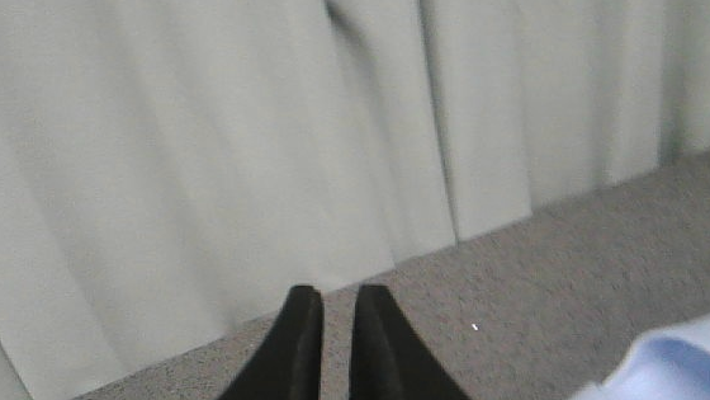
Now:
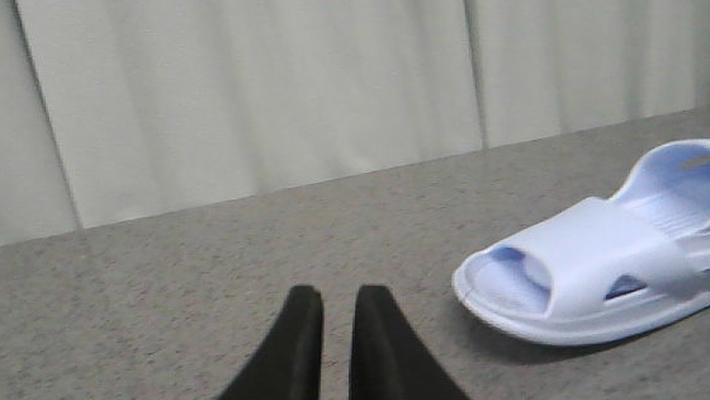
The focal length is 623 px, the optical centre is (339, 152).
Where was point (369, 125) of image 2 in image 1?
[338, 244]
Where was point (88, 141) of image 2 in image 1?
[29, 327]
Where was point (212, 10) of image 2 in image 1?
[153, 165]
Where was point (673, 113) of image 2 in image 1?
[638, 177]
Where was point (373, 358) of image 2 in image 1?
on the gripper
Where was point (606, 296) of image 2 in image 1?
out of view
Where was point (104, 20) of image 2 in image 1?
[28, 207]
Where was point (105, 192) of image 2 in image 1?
[58, 368]
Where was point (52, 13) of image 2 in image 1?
out of view
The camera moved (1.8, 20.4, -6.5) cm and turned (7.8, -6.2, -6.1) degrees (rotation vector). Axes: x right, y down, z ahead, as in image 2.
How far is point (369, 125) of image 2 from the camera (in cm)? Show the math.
Match in image 1: (338, 244)
Lens distortion: small
Without the rotation = (338, 244) rotated by (-7.8, 6.2, 6.1) degrees = (392, 337)
Parallax in y = 337 - 125 = 212 px
Pixels from centre = 337 - 152 = 185 px
Depth = (focal length × move down - pixels from centre × move ahead) / parallax = (623 × 20.4 - 185 × (-6.5)) / 212 = (12709.2 - (-1202.5)) / 212 = 13911.7 / 212 = 65.6 cm
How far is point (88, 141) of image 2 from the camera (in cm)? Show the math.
Match in image 1: (29, 327)
Lens distortion: small
Without the rotation = (29, 327) rotated by (-7.8, 6.2, 6.1) degrees = (77, 380)
Parallax in y = 380 - 141 = 239 px
Pixels from centre = 380 - 152 = 228 px
Depth = (focal length × move down - pixels from centre × move ahead) / parallax = (623 × 20.4 - 228 × (-6.5)) / 239 = (12709.2 - (-1482)) / 239 = 14191.2 / 239 = 59.4 cm
